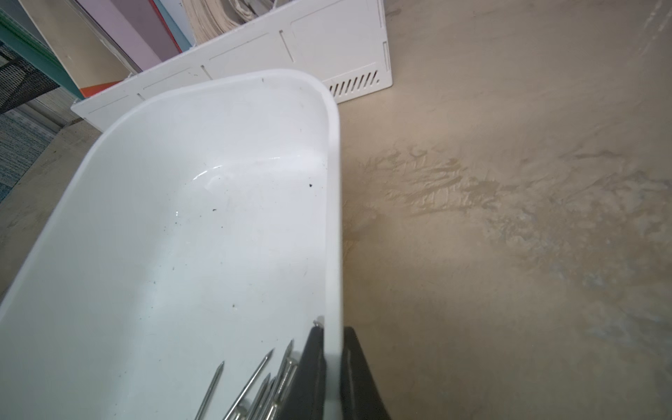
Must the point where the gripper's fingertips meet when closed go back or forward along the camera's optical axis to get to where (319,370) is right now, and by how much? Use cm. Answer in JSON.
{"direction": "back", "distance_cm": 2.3}

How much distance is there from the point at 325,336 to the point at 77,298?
0.16m

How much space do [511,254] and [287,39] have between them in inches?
8.71

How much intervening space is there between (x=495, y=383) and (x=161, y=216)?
0.23 metres

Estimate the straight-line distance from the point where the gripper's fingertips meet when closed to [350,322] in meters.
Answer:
0.05

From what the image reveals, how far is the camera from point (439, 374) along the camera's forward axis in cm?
11.8

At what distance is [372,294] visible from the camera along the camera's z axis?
0.481 ft

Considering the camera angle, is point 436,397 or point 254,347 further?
point 254,347

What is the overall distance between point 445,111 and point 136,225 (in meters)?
0.25

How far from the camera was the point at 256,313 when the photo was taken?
5.67 inches

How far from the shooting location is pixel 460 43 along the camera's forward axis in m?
0.23

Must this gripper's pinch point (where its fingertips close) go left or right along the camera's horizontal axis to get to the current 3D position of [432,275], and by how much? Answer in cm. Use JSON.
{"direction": "right", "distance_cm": 5.9}

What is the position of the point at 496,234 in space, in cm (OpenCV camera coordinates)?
(9.8, 1.4, 14.1)

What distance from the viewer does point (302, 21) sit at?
0.19 meters

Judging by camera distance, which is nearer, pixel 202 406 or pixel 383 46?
pixel 202 406

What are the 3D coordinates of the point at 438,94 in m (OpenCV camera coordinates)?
(0.094, -0.094, 0.210)

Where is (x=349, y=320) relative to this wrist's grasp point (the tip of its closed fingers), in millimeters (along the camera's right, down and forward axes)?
(10, 13, 48)

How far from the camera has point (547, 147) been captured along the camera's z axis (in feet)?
0.51

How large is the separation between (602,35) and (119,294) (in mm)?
396

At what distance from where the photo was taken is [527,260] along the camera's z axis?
130 mm

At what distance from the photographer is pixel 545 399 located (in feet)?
0.34

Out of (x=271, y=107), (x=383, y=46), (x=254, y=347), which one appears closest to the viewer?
(x=254, y=347)

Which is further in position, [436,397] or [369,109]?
[369,109]

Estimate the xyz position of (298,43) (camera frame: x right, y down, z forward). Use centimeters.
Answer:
(-2.9, -13.2, 20.3)

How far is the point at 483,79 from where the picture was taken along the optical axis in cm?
20.1

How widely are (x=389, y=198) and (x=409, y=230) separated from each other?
0.093 feet

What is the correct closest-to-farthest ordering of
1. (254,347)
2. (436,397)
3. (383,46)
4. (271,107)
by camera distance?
(436,397) < (254,347) < (271,107) < (383,46)
